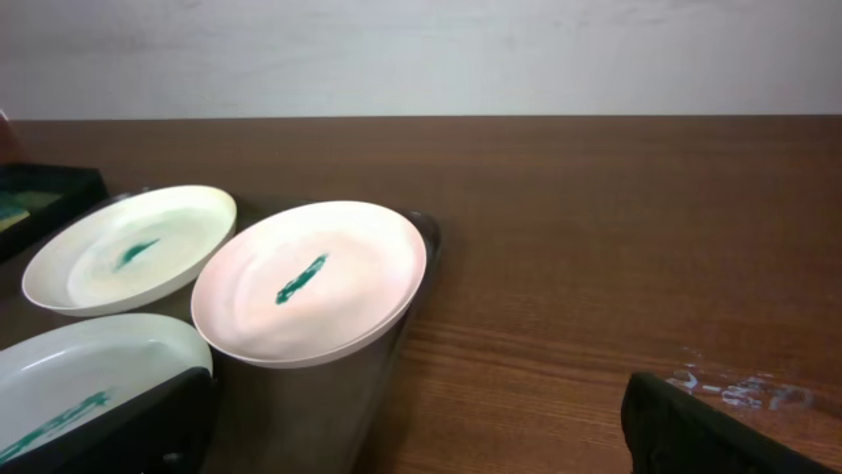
Question: The pink plate seen at <313, 279> within 600mm of the fingers' ends? (yes/no)
Answer: Yes.

